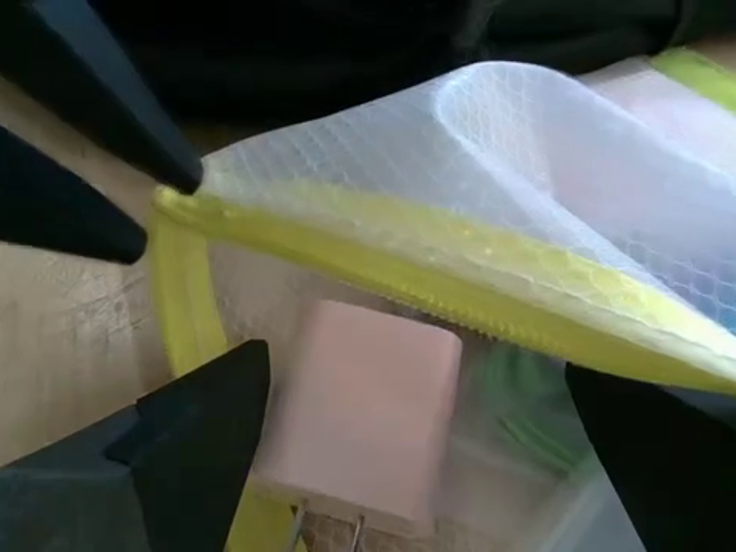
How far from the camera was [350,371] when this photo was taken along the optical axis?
0.11 m

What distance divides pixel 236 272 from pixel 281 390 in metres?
0.05

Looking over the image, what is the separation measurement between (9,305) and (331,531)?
10.8cm

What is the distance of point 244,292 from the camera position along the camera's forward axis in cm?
14.5

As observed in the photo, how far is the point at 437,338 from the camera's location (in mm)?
111

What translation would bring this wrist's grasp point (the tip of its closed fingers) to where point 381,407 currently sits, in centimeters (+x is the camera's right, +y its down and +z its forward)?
(-1.0, 0.8, -0.6)

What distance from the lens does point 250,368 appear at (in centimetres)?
9.2

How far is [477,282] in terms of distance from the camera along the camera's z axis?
8.2 cm

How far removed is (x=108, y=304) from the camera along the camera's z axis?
0.14 metres

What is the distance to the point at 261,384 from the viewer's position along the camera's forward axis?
99 mm

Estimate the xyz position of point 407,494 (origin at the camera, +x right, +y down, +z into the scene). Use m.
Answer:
(0.008, 0.042, 0.095)

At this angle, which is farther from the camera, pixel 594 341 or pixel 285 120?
pixel 285 120

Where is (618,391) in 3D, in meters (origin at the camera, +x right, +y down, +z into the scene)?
(0.044, 0.020, 0.086)

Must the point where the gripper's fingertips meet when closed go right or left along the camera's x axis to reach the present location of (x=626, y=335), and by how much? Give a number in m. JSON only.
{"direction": "right", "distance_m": 0.027}

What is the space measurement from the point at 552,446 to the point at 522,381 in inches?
0.71

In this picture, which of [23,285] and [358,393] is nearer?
[358,393]

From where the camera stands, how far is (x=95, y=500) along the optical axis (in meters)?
0.05

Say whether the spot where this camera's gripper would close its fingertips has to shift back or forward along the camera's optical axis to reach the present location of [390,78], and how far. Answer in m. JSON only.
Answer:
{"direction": "forward", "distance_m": 0.061}

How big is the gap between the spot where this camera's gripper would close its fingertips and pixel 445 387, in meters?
0.007

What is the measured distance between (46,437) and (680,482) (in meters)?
0.14

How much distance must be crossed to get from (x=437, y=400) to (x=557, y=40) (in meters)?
0.16

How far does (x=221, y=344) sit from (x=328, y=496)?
0.05m

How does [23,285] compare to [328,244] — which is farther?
[23,285]

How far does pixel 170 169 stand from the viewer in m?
0.08

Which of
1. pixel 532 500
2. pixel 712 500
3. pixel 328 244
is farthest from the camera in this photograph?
pixel 532 500

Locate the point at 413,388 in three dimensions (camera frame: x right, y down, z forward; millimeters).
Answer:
(10, 24, 105)

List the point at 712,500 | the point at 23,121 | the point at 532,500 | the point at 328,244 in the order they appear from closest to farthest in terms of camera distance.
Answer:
the point at 712,500 → the point at 328,244 → the point at 532,500 → the point at 23,121
